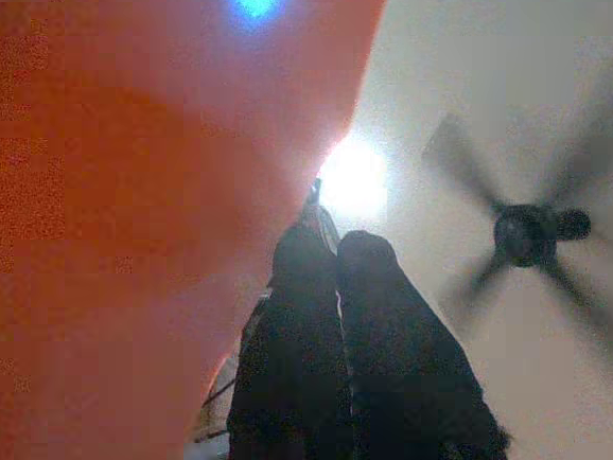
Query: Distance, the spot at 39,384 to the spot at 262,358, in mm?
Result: 54 millimeters
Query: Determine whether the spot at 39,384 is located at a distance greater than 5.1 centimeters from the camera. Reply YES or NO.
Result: YES
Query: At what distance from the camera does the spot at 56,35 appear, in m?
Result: 0.075 meters
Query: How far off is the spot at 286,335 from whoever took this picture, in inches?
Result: 2.5 inches
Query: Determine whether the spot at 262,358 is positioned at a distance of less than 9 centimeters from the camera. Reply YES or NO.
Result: YES
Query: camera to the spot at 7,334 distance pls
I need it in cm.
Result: 8.1 centimeters
